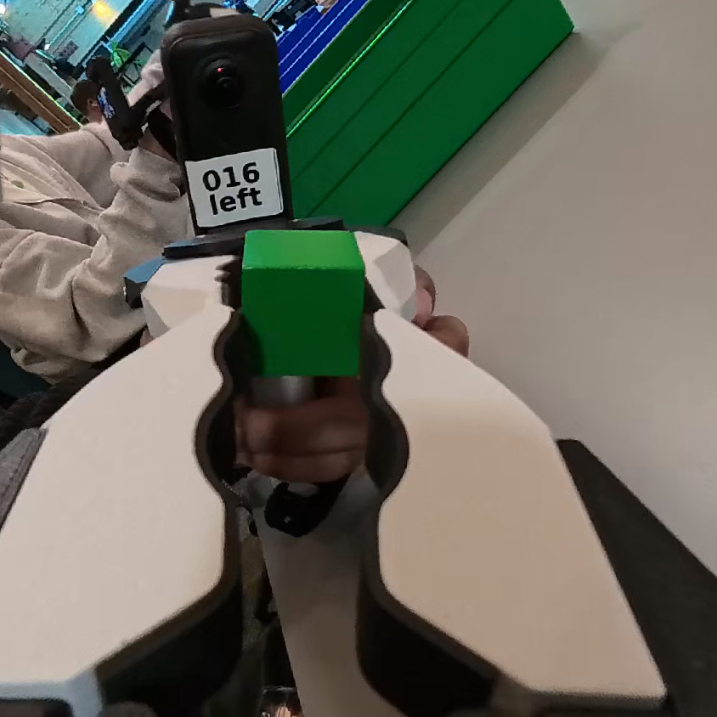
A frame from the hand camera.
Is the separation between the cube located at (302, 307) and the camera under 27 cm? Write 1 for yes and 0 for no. 1
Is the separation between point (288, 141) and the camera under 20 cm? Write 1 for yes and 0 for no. 0
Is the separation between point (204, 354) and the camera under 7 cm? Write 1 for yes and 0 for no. 0
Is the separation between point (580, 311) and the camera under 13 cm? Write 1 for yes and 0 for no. 0
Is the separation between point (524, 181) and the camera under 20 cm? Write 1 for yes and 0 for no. 0
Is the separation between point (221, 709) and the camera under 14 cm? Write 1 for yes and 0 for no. 0
